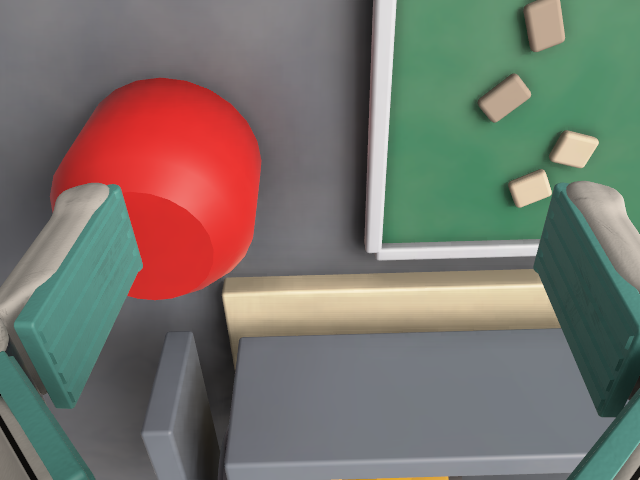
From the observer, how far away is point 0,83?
0.791 feet

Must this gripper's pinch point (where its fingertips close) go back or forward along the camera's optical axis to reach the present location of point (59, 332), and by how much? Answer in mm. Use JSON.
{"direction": "back", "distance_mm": 31}

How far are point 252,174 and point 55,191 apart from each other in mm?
75

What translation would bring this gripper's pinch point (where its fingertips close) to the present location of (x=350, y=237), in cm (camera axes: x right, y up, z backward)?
(1.2, -0.2, -16.0)

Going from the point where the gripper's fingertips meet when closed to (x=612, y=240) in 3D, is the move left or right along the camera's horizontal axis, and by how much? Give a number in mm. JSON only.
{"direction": "right", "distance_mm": 52}

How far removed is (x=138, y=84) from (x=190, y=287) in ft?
0.28

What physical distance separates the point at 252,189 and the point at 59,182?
7.2 cm

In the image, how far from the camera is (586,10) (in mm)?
219

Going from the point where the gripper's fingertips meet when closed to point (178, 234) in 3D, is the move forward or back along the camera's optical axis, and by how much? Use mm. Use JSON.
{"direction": "forward", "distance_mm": 74}

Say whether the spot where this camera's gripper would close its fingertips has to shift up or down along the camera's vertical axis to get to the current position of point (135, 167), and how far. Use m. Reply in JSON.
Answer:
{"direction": "up", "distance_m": 0.022}

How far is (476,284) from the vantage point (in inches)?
11.94

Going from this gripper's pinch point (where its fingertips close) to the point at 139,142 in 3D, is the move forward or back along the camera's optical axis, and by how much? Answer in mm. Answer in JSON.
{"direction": "forward", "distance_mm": 68}

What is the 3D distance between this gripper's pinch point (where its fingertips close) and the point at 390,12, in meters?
0.11

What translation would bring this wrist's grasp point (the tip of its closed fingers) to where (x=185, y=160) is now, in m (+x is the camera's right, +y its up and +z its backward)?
(-0.052, 0.025, -0.070)

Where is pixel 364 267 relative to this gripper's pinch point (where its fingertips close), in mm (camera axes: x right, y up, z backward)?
(20, -19, -172)

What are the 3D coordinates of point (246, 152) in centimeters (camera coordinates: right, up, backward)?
(-3.1, 3.6, -23.9)

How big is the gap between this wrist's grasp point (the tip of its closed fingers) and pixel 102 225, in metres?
0.05

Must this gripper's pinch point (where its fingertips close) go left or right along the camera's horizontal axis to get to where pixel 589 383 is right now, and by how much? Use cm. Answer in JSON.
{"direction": "right", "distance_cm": 4.7}

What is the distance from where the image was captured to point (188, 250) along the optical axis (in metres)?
0.21

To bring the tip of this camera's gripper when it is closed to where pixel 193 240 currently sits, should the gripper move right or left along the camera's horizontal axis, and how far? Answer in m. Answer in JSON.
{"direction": "left", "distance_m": 0.050}
